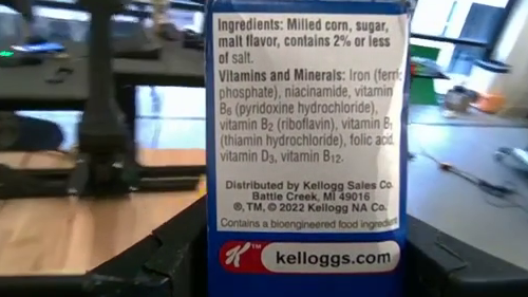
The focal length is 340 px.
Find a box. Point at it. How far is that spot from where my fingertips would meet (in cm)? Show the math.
Where the fingertips would meet: at (290, 203), depth ≈ 10.9 cm
Box: at (307, 68), depth ≈ 6.5 cm
Ahead = object depth − fingertip depth = 6.5 − 10.9 = -4.4 cm
Right of the fingertips ≈ -0.1 cm
Down from the fingertips ≈ -3.3 cm
Straight-line distance = √(ahead² + right² + down²) = √((-4.4)² + (-0.1)² + (-3.3)²) = 5.5 cm
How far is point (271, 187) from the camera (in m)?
0.066
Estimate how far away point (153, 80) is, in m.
0.999
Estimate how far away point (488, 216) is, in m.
2.453
